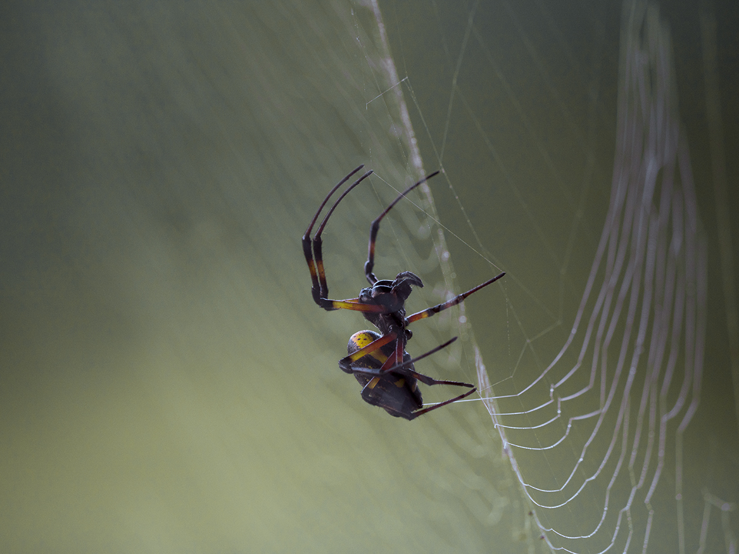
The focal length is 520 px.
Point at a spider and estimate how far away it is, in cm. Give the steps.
Pixel: (386, 316)
Endpoints: (335, 185), (415, 416)
Size in the image = sqrt((415 - 335)^2 + (416 - 185)^2) = 244 px
True size: about 2.9 cm
Distance = focal length * true size / size in the image = 520 * 2.9 / 244 = 6.2 cm
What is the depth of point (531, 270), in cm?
7.0
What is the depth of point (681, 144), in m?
0.046
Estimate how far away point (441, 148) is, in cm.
7.2
